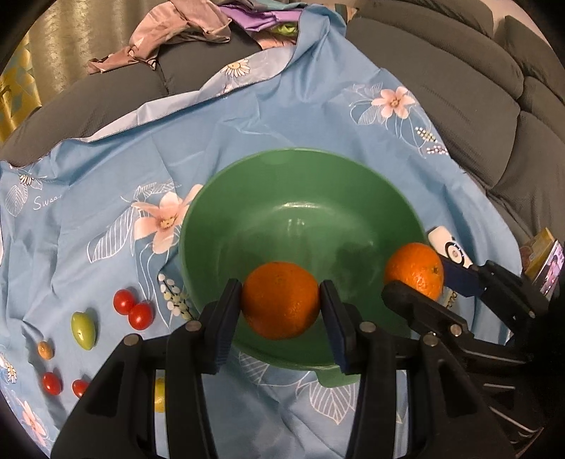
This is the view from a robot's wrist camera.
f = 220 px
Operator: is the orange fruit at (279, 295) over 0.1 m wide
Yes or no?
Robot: no
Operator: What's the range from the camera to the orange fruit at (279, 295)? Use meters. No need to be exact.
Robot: about 0.10 m
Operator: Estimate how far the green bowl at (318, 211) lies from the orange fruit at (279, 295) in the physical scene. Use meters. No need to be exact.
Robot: about 0.17 m
